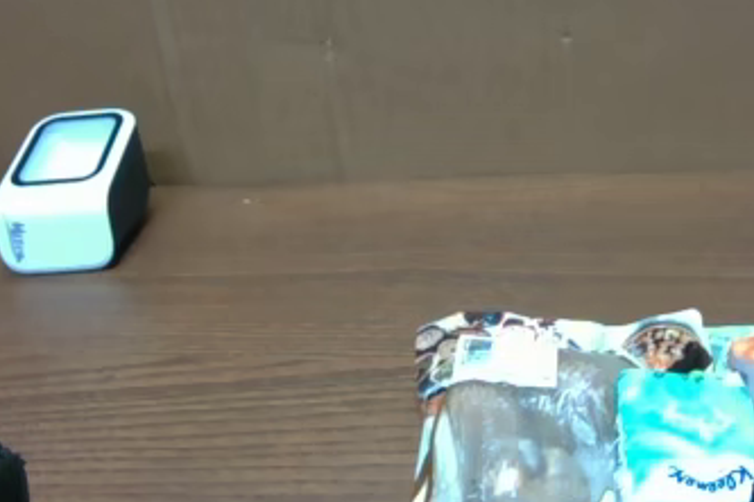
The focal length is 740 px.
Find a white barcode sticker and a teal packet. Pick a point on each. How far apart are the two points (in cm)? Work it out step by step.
White barcode sticker: at (508, 358), depth ≈ 34.9 cm
Teal packet: at (689, 428), depth ≈ 27.4 cm
Gap across the image ≈ 5.9 cm
Depth gap = 34.9 - 27.4 = 7.5 cm
Total distance = √(gap across the image² + depth gap²) = √(5.9² + 7.5²) = 9.5 cm
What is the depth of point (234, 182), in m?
0.68
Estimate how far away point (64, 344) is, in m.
0.46
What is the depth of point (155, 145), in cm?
67.7
